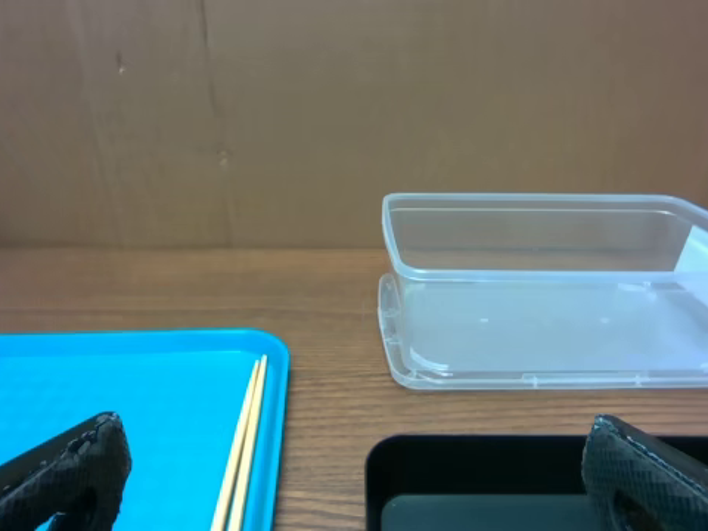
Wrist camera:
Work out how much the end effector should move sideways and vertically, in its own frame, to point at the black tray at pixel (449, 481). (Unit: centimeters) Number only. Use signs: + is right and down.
(+5.6, +16.8)
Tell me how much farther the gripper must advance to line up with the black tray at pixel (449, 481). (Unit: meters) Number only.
0.136
